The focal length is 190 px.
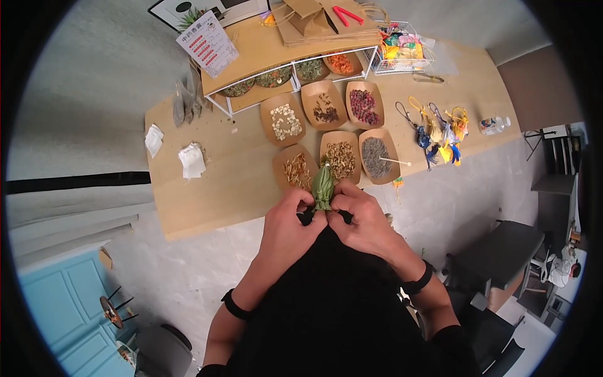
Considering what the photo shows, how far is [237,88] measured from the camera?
1.771ft

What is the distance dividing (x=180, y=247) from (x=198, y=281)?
0.348m

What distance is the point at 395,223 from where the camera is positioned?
144.4 cm

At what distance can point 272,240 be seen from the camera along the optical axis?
10.17 inches

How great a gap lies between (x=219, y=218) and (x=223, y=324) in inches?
16.18

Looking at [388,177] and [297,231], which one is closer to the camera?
[297,231]

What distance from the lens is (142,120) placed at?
623mm

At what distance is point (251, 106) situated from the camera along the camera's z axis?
22.43 inches

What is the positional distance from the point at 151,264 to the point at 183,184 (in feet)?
5.129

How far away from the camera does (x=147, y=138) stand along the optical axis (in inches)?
24.06

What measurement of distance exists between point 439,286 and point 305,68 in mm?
710

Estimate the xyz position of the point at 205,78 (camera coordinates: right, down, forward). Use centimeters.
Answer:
(-25.5, -31.0, 40.9)

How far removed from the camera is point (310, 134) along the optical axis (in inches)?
22.92

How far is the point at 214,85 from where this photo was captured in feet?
1.345

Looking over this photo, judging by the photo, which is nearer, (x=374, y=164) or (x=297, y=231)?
(x=297, y=231)

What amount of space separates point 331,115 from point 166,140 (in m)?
0.646

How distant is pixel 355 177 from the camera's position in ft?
1.894

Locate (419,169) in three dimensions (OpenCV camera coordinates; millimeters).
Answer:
(415, -81, 574)

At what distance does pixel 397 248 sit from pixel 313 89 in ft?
1.773

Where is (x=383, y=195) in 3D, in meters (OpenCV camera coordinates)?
(0.622, 0.021, 1.335)

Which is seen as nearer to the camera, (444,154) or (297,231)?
(297,231)
